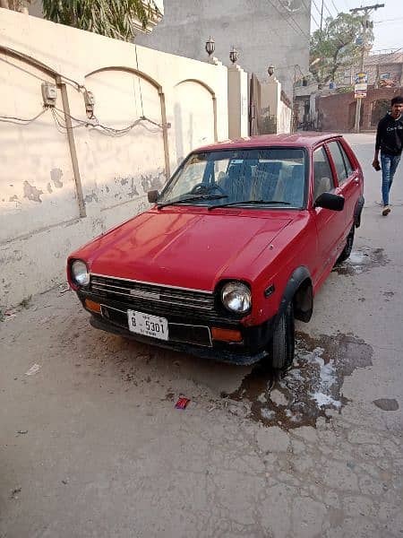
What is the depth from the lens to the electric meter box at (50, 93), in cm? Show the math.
Opposite edges: (48, 82), (49, 107)
Real size across the line of sight ≈ 29.6 cm
Size in pixels = √((49 − 48)² + (107 − 82)²) = 25 px
Focal length ≈ 380 px
Depth = focal length × real size ÷ size in pixels = 380 × 29.6 ÷ 25 = 449.9 cm
